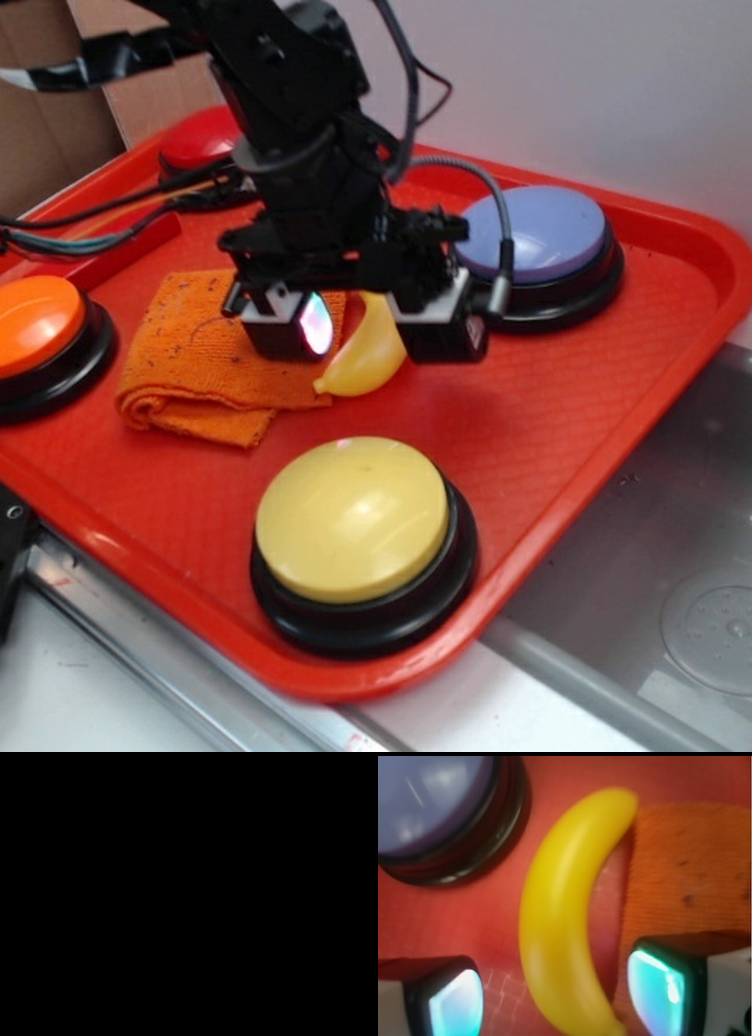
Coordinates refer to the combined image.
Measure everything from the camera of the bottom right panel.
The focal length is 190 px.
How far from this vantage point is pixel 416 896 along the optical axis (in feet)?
0.33

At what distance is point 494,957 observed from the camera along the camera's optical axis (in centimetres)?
9.2

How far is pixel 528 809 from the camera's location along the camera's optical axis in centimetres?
9.8

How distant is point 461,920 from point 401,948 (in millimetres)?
39

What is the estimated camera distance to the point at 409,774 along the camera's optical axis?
69 mm

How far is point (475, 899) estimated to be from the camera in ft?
0.32

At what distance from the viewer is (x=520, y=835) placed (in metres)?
0.10

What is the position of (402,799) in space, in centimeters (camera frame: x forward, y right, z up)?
(7.0, -6.1, 4.0)

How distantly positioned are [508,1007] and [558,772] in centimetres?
12.1

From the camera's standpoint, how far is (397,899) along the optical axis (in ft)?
0.33

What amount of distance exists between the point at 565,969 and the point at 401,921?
0.10m

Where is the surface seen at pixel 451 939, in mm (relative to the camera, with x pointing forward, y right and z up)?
(95, -52, -20)

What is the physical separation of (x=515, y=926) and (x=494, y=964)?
22 millimetres

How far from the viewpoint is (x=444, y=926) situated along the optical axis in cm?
9.6

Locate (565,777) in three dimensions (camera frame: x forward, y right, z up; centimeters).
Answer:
(9.8, 0.5, 6.4)

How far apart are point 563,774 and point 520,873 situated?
5.7cm

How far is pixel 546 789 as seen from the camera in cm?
9.8
